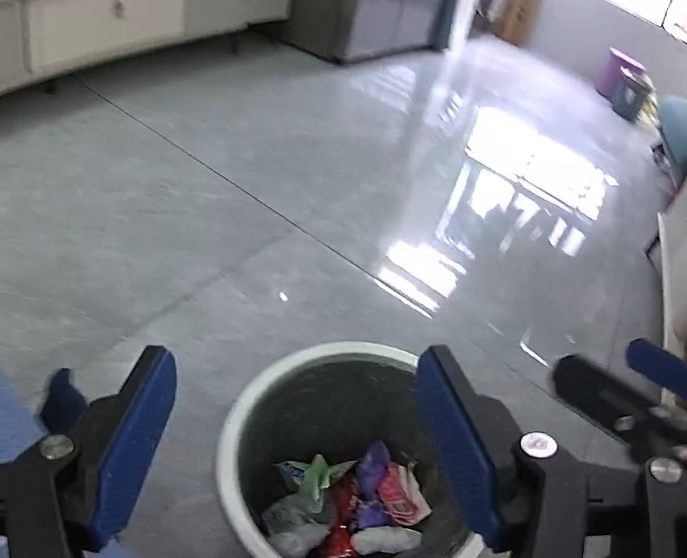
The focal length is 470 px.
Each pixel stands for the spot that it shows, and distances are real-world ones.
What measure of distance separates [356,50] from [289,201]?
1.110 metres

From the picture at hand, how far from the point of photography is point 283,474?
1.670 ft

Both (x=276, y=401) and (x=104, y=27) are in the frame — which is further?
(x=104, y=27)

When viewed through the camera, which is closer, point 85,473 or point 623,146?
point 85,473

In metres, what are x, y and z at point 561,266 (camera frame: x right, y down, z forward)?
(0.624, -0.022, 1.240)

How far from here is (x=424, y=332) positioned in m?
0.944

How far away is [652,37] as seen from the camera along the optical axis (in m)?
2.783

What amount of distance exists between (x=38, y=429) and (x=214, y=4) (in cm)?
172.4

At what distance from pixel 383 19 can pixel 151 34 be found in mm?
1075

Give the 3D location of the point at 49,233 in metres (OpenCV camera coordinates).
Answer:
(-0.628, -0.086, 0.864)

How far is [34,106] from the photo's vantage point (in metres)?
1.163

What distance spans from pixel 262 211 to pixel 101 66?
3.237 feet

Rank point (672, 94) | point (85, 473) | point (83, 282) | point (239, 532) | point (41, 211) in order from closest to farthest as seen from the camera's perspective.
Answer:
1. point (85, 473)
2. point (239, 532)
3. point (83, 282)
4. point (41, 211)
5. point (672, 94)

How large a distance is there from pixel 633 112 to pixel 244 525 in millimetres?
3444

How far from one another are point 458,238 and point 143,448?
117.2 cm

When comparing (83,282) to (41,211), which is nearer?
(83,282)

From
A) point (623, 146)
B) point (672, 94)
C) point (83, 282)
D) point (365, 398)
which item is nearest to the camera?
point (365, 398)

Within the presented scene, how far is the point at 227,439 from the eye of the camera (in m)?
0.358

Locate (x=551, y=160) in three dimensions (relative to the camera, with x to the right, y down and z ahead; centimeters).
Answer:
(86.9, -46.6, 176.8)

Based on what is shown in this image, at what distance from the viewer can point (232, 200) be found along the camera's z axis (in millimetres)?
1086

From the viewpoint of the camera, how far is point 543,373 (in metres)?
0.939

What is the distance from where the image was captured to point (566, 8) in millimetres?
3035

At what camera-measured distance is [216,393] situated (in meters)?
0.736
